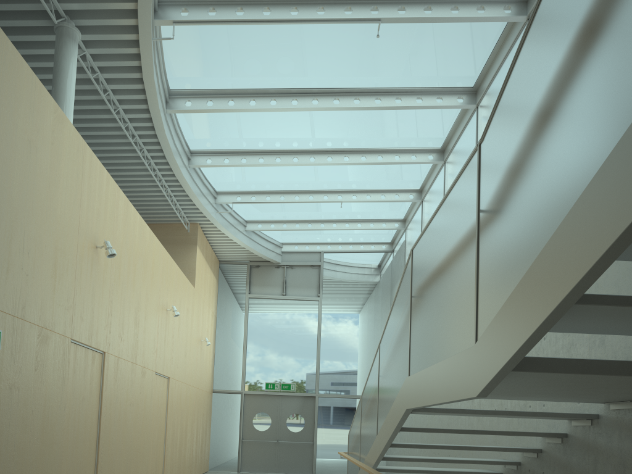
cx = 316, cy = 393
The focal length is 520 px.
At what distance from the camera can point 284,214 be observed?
12177 mm

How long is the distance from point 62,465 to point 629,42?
5.41 m

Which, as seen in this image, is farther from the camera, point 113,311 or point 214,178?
point 214,178

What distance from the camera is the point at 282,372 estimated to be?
1411cm

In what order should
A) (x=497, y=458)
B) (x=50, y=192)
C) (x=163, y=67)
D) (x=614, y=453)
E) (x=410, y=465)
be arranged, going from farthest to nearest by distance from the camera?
(x=410, y=465) > (x=163, y=67) > (x=497, y=458) > (x=50, y=192) > (x=614, y=453)

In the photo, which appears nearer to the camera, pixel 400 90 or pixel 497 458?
pixel 497 458

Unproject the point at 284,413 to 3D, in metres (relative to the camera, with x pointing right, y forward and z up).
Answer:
(-0.84, 14.08, -0.52)

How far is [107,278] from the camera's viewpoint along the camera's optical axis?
618cm

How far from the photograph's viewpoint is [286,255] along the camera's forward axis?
47.0 ft

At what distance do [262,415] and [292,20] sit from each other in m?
9.59

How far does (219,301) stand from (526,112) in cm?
1271

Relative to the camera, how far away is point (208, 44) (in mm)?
6468

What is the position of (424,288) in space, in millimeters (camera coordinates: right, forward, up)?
(748, 3599, 724)

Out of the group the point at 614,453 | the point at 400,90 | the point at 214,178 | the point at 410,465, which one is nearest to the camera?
the point at 614,453

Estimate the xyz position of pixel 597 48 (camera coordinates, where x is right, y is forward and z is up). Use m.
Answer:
(0.82, 1.53, 1.01)

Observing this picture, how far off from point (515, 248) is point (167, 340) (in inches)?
306

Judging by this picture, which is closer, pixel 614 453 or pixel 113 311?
pixel 614 453

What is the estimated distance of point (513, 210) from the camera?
2104 millimetres

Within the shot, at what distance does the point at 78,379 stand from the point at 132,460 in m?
2.13

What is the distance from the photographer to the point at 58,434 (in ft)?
16.7

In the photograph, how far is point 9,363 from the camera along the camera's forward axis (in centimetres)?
419

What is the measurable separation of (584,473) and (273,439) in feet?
33.7

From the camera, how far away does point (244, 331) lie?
14135 mm
